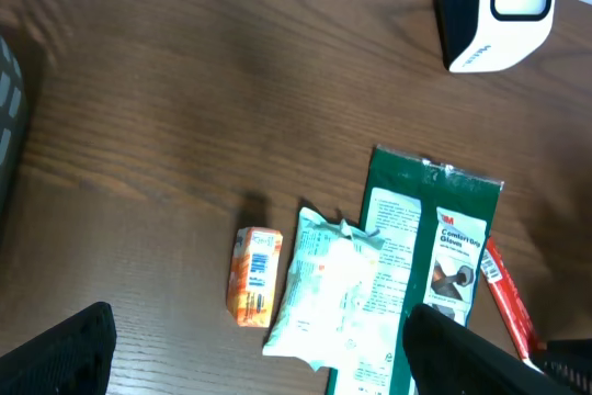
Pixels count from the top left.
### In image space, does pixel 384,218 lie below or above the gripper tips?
Above

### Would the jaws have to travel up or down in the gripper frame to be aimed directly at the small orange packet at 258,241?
Down

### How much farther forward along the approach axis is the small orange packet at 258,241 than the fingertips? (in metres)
0.162 metres

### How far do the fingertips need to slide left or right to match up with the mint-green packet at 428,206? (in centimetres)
Right 17.1 centimetres

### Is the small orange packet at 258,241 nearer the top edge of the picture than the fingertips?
Yep

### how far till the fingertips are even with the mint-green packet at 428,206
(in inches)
9.6 inches

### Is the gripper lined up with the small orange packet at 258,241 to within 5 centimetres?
Nope

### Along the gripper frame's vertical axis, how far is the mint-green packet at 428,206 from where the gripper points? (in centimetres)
Down 9.1 centimetres

